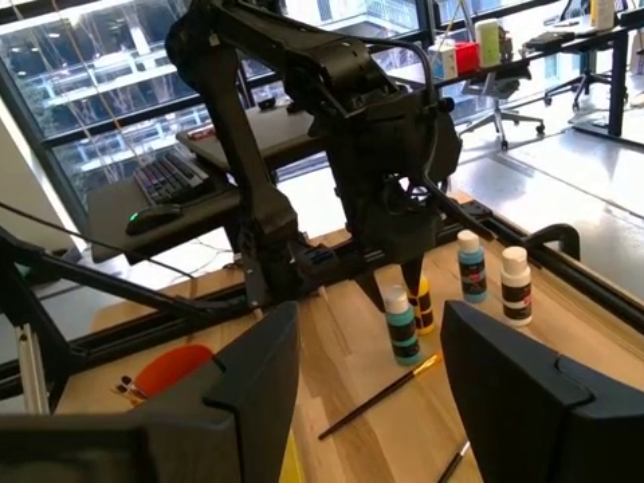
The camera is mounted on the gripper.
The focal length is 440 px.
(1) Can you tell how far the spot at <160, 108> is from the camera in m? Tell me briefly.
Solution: Estimated at 3.45 meters.
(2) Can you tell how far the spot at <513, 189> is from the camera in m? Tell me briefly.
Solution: Estimated at 2.68 meters.
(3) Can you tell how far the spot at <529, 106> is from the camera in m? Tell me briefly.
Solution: Estimated at 3.76 meters.
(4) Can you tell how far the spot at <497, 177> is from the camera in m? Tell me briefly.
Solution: Estimated at 2.89 meters.
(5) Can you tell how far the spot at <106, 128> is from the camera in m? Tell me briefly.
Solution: Estimated at 3.43 meters.
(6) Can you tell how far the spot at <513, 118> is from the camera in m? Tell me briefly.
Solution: Estimated at 3.45 meters.
